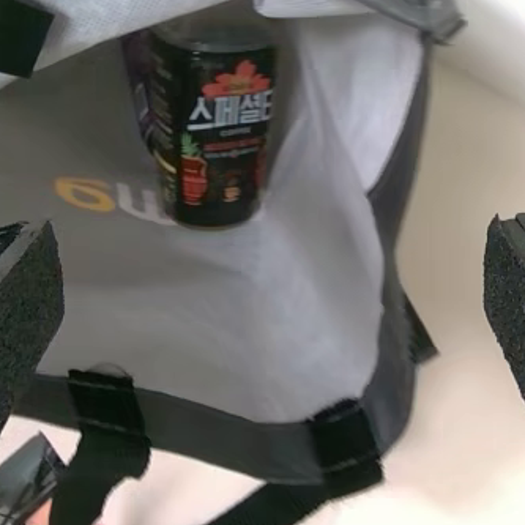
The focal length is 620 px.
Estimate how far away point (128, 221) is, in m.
0.404
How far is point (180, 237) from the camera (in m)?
0.392
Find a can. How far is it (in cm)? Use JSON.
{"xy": [213, 60], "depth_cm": 32.5}
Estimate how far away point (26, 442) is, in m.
0.347
